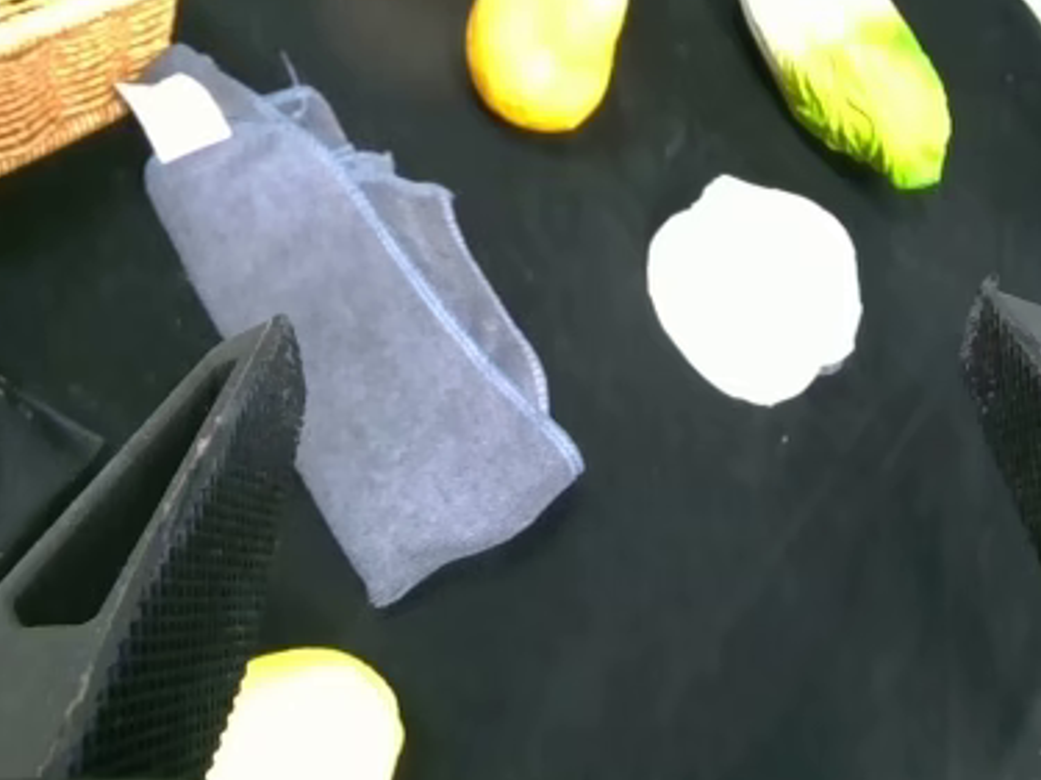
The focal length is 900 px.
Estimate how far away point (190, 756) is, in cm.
8.6
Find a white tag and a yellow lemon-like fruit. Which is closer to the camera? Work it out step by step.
White tag: pixel (173, 106), depth ~ 30.8 cm
Yellow lemon-like fruit: pixel (551, 6), depth ~ 38.3 cm
Depths: 30.8 < 38.3
Answer: white tag
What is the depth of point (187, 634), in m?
0.086
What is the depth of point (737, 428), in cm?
40.5
